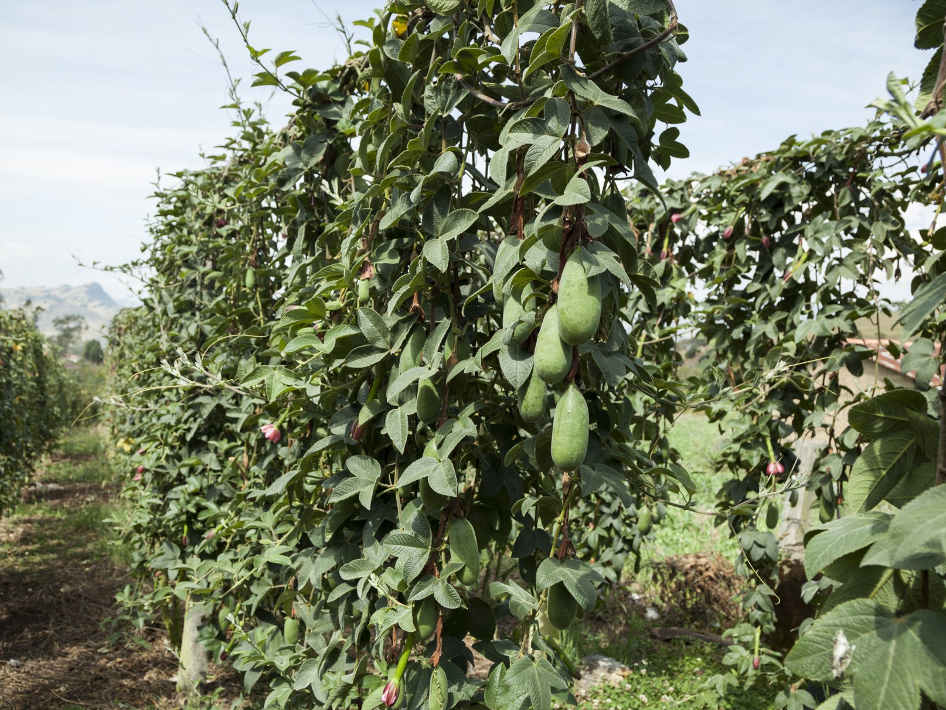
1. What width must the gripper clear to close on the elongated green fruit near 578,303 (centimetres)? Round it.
Just about 4 centimetres.
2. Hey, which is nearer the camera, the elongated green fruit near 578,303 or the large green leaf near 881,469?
Should be the large green leaf.
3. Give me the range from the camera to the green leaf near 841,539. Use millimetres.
Estimated at 554 millimetres.
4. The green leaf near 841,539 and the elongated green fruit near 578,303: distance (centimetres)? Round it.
Around 31 centimetres, point to point.
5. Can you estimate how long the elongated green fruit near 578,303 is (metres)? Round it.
I'd say 0.09 metres.
